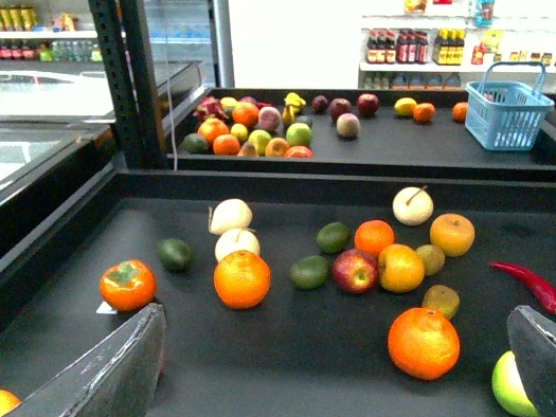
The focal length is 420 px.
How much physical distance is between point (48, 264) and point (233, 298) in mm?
391

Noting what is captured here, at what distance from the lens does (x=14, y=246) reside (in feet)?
2.88

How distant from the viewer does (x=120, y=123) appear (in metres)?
1.06

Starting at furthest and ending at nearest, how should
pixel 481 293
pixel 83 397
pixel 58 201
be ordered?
pixel 58 201
pixel 481 293
pixel 83 397

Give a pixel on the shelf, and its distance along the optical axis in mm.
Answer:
(276, 380), 603 mm

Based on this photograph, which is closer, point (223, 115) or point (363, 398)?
point (363, 398)

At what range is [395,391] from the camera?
0.57 metres

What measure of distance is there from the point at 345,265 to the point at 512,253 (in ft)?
1.26

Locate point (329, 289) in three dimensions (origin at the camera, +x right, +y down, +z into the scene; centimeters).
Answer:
(9.6, 15.0, 77.2)

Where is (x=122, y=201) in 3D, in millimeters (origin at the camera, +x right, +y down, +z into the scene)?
(-398, -17, 1103)

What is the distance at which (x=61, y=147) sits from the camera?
1.07 metres

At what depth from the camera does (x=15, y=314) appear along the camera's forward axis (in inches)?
29.09

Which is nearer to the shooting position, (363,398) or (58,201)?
(363,398)

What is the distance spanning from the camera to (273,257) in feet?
2.85

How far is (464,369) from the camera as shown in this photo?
59.9 centimetres

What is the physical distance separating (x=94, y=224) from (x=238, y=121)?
2.467ft

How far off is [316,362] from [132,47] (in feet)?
2.62

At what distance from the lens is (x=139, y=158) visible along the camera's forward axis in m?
1.11
